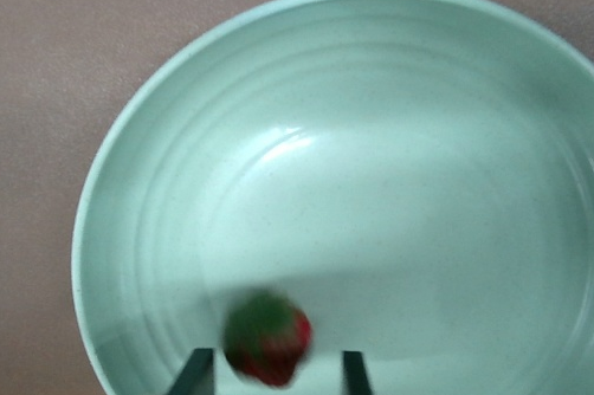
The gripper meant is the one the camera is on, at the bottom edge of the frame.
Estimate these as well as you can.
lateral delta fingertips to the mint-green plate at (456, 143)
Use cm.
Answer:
right by 6.2 cm
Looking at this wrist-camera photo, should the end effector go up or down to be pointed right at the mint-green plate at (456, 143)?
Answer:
up
